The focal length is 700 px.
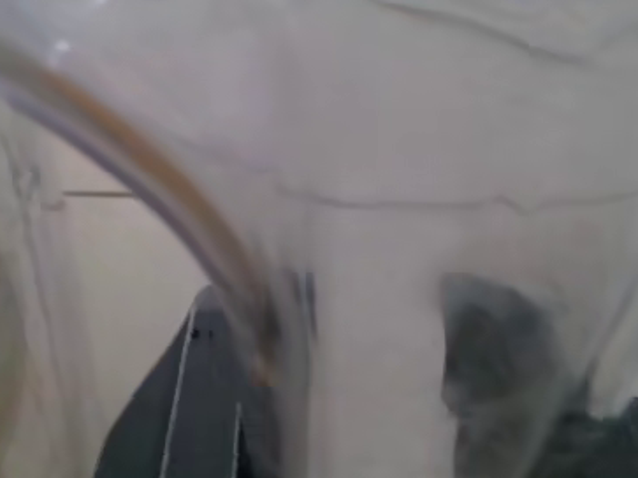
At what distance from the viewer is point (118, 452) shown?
0.06 m

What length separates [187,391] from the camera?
6.9 cm

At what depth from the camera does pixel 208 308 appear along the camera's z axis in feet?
0.26

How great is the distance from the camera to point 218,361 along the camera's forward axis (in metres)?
0.07

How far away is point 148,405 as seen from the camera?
6.7 cm
